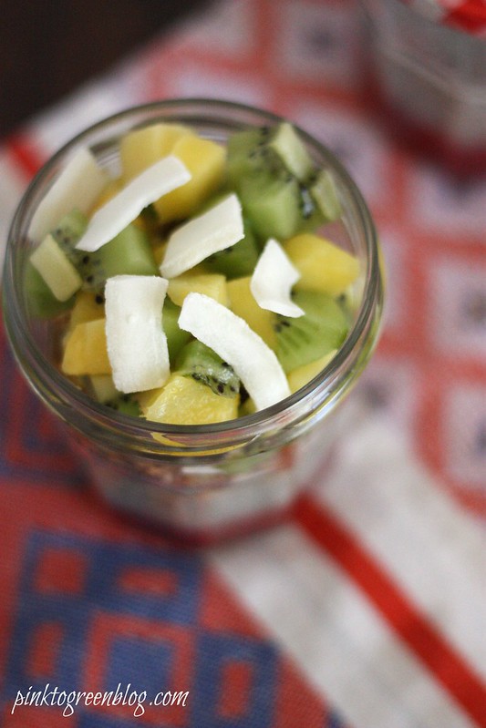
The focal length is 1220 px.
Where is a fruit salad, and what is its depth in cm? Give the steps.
Location: (192, 271)
Opposite edges: (25, 285), (356, 261)
Size in pixels = sqrt((356 - 25)^2 + (285 - 261)^2) = 332 px
True size: about 6.6 cm
Depth = focal length * true size / size in pixels = 1220 * 6.6 / 332 = 24.3 cm
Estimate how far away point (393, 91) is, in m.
0.343
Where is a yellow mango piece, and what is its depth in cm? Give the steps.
Location: (187, 404)
Opposite edges: (139, 400), (237, 406)
Size in pixels = sqrt((237 - 139)^2 + (406 - 400)^2) = 98 px
True size: about 1.9 cm
Depth = focal length * true size / size in pixels = 1220 * 1.9 / 98 = 23.7 cm
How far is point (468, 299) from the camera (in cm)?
32.8
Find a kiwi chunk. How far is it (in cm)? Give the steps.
Location: (280, 181)
Opposite edges: (239, 131), (316, 227)
Size in pixels = sqrt((316 - 239)^2 + (227 - 131)^2) = 123 px
True size: about 2.6 cm
Depth = focal length * true size / size in pixels = 1220 * 2.6 / 123 = 25.8 cm
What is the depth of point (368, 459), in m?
0.311
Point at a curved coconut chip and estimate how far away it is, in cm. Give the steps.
Location: (236, 348)
Opposite edges: (186, 296), (284, 397)
Size in pixels = sqrt((284 - 186)^2 + (397 - 296)^2) = 141 px
True size: about 2.7 cm
Depth = focal length * true size / size in pixels = 1220 * 2.7 / 141 = 23.4 cm
